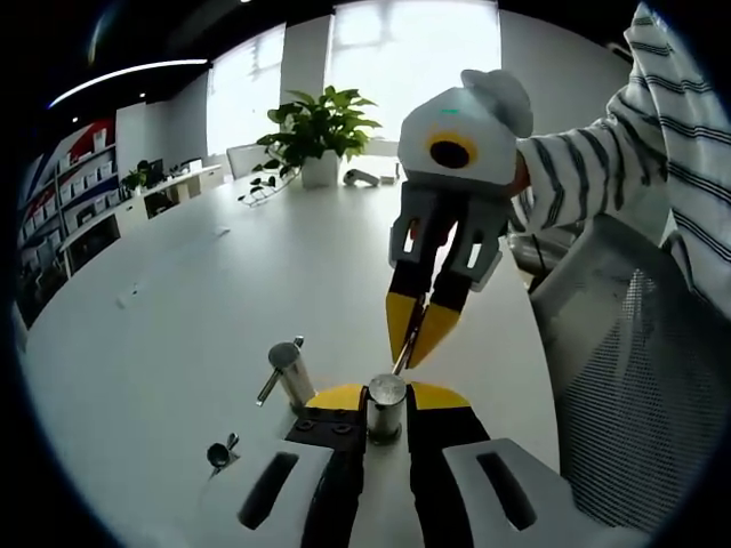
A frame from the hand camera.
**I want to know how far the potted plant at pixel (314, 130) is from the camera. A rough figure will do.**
Depth: 64 cm.

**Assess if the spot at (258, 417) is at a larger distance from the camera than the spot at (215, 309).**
no

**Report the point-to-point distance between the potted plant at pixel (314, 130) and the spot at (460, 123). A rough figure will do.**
About 71 cm, straight-line.

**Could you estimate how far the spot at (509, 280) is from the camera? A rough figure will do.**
About 32 cm from the camera.

